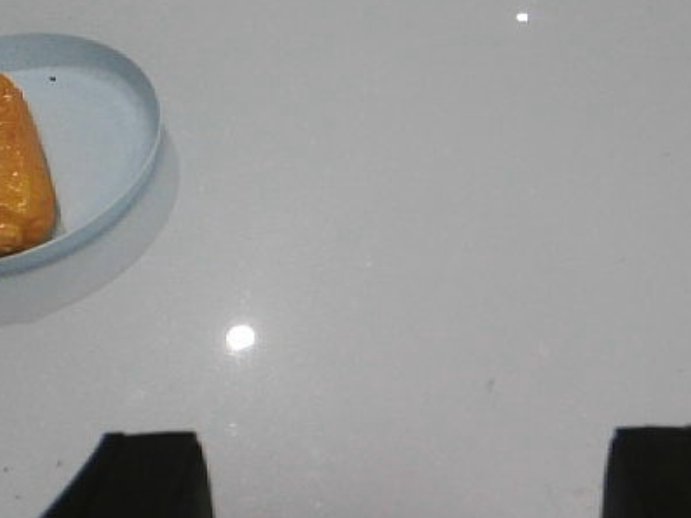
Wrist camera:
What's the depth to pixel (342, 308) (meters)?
0.436 meters

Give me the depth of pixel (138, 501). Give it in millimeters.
96 millimeters

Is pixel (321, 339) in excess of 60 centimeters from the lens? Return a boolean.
false

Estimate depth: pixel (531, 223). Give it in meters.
0.463 meters

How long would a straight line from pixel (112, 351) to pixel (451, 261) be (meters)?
0.177 meters

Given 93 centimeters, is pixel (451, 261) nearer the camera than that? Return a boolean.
true

